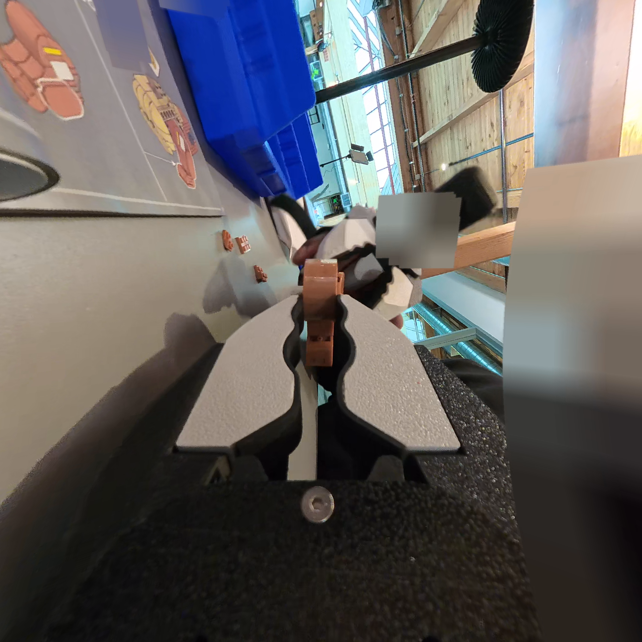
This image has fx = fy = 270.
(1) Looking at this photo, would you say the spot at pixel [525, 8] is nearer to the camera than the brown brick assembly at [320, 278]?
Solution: No.
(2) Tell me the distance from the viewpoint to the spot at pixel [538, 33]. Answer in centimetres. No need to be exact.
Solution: 157 cm.
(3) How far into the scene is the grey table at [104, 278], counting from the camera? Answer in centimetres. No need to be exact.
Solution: 10 cm.
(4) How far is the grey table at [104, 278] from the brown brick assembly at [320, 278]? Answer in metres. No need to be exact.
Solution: 0.09 m.
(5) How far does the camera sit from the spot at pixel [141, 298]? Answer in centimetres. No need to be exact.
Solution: 11 cm.
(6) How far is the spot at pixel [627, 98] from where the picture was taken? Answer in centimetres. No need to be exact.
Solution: 160 cm.
